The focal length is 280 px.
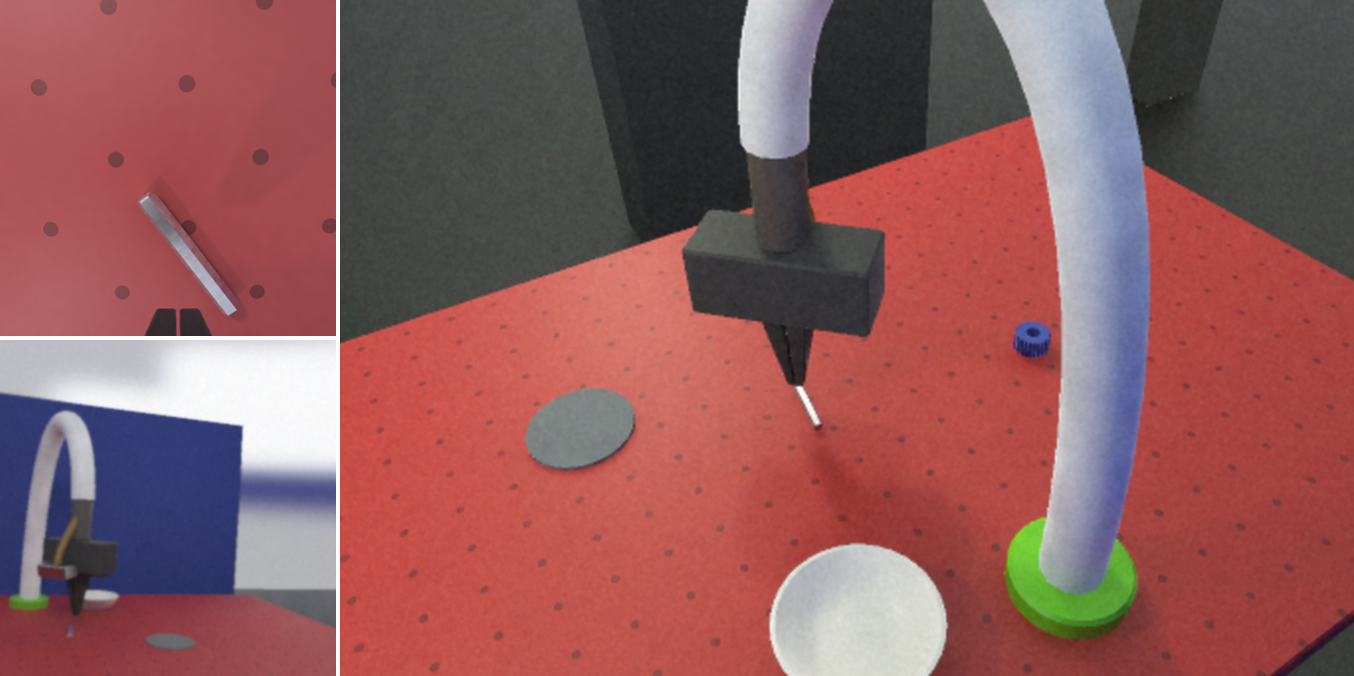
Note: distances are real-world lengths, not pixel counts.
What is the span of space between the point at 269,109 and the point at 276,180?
2.9cm

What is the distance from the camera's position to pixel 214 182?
118 mm

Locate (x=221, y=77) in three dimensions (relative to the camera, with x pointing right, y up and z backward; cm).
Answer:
(2.1, 3.6, -11.1)

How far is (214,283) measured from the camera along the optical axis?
0.380ft

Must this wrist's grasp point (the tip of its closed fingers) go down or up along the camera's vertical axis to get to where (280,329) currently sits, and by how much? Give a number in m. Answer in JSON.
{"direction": "down", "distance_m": 0.025}

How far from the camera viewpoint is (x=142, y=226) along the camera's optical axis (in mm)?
121

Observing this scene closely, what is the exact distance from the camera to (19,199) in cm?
12.1

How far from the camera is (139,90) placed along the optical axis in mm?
113

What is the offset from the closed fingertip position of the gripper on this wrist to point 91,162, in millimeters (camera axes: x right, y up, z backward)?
(-35, 50, -29)

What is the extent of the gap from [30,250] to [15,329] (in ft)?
0.131

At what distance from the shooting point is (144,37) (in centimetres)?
11.0

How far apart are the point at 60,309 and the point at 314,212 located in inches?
4.72

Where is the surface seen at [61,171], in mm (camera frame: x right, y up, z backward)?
(-45, -1, -119)

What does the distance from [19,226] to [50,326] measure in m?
0.049

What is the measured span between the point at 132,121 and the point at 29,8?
5.8cm

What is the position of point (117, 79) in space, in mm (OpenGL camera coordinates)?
(-20, 35, -113)

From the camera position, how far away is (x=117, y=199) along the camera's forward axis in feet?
0.393

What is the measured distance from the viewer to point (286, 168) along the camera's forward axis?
0.381 ft

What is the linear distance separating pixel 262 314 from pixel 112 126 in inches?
4.14

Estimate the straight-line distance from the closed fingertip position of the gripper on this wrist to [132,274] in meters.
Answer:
0.040

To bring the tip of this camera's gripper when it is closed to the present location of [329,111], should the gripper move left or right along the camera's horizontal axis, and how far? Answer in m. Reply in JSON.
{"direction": "right", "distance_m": 0.061}

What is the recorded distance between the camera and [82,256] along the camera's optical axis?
0.406ft
